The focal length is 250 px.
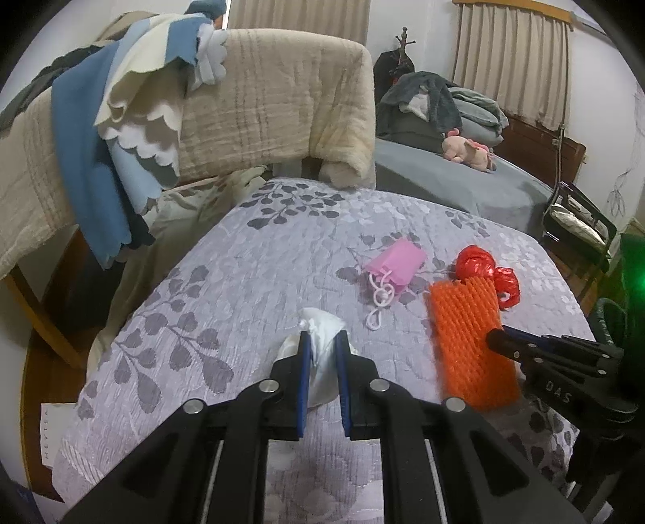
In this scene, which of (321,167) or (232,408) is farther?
(321,167)

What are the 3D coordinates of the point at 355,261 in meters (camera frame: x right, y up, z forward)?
(0.036, 0.014, 0.265)

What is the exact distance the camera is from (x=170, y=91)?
0.671ft

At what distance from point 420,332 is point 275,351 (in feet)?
0.404

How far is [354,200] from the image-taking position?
1.266 feet

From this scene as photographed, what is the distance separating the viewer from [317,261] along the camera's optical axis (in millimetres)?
259

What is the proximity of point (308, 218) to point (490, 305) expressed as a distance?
24.6cm

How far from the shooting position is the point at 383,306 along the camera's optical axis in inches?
8.58

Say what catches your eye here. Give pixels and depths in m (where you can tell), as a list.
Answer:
- white tissue wad [320, 359]: 0.119 m
- beige blanket [261, 101]: 0.328 m
- mask [397, 264]: 0.232 m
- bag [484, 268]: 0.228 m
- net [470, 343]

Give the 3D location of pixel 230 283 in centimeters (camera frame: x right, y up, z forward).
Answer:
(-8.7, -0.9, 22.3)

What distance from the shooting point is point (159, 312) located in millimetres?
186

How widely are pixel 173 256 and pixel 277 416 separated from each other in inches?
46.15

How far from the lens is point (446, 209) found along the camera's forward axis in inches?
15.53

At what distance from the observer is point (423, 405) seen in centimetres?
6.8

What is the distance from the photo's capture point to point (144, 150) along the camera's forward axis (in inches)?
8.71

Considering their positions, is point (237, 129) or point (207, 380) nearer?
point (207, 380)

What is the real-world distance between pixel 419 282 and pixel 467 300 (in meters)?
0.059

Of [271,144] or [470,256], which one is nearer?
[470,256]
